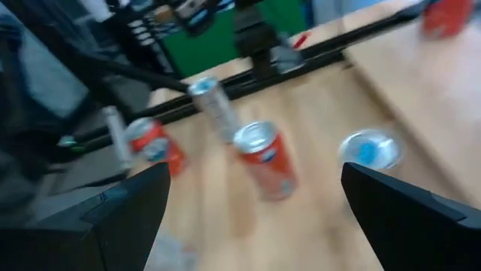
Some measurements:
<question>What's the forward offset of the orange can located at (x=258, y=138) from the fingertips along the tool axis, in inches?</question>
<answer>About 7.6 inches.</answer>
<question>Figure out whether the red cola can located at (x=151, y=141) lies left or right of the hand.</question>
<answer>Left.</answer>
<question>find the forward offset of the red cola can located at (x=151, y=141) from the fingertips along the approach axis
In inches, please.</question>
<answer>About 11.8 inches.</answer>
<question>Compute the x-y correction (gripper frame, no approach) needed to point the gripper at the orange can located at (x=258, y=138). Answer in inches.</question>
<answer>0.5 inches to the right, then 2.4 inches down.</answer>
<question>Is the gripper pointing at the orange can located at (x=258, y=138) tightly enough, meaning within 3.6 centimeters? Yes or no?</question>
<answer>No.</answer>
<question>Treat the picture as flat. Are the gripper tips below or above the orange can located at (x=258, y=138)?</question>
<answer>Below.</answer>
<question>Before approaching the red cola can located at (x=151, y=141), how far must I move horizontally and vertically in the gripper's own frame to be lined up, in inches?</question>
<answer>6.5 inches to the left, then 4.3 inches down.</answer>
